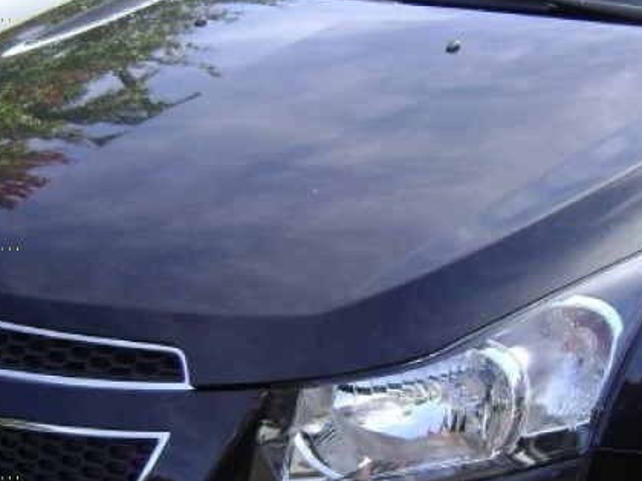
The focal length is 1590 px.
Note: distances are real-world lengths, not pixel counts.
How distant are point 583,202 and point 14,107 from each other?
1074 millimetres

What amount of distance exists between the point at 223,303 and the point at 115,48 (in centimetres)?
108

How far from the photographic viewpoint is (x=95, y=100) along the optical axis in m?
2.78

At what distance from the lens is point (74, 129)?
2.66 m

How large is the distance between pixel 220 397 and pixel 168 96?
85 cm

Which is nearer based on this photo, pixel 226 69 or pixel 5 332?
pixel 5 332

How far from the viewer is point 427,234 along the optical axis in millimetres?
2178

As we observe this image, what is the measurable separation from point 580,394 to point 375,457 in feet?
0.91

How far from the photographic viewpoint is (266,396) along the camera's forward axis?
2.03 meters

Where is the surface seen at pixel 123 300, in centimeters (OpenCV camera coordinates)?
(-26, 8, 214)

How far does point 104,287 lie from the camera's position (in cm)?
216

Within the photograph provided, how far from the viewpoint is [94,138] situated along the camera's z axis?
8.57 feet

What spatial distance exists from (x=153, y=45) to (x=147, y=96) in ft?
0.99

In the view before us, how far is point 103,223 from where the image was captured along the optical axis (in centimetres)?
231

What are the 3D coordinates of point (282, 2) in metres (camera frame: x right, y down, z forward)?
(-0.08, -0.47, 3.20)

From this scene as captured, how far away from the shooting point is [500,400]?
2010 mm

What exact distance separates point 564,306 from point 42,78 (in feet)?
4.08

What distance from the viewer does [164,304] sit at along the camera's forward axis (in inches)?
83.2

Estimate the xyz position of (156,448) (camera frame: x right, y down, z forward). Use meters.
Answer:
(-0.21, 0.26, 2.03)
